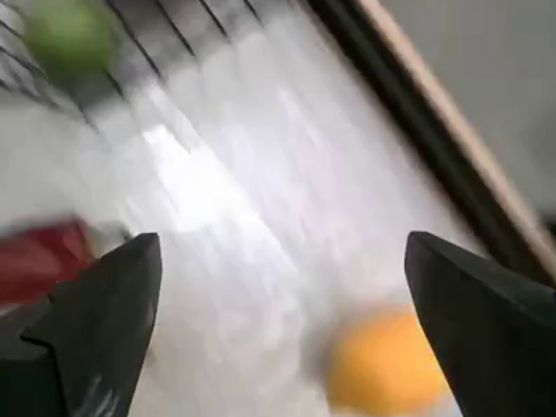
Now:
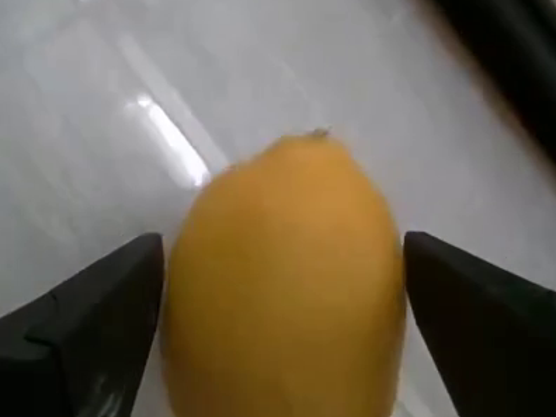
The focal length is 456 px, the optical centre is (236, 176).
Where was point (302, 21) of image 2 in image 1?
[367, 176]
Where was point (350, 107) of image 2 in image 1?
[390, 220]
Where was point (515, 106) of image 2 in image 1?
[472, 219]
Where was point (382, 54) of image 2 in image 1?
[406, 192]
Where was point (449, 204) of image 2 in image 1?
hidden
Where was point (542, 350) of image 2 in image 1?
on the gripper
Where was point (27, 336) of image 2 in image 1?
on the gripper
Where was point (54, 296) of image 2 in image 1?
on the gripper
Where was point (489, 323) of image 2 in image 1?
on the gripper
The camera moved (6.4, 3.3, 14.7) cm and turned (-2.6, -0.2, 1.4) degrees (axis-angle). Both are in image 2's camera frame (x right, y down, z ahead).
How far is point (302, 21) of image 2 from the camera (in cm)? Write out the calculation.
In image 1: (367, 176)
Lens distortion: small
With the camera's turn undone = (367, 176) rotated by (2.6, 0.2, -1.4) degrees = (369, 152)
Shift in y = 152 - 21 = 131 px
Pixels from centre = 152 - 176 = -24 px
Depth = (focal length × move down - pixels from centre × move ahead) / shift = (456 × 3.3 - (-24) × 14.7) / 131 = (1504.8 - (-352.8)) / 131 = 1857.6 / 131 = 14.2 cm
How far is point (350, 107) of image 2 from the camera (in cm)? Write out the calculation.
In image 1: (390, 220)
Lens distortion: small
With the camera's turn undone = (390, 220) rotated by (2.6, 0.2, -1.4) degrees = (392, 195)
Shift in y = 195 - 107 = 88 px
Pixels from centre = 195 - 176 = 19 px
Depth = (focal length × move down - pixels from centre × move ahead) / shift = (456 × 3.3 - 19 × 14.7) / 88 = (1504.8 - 279.3) / 88 = 1225.5 / 88 = 13.9 cm
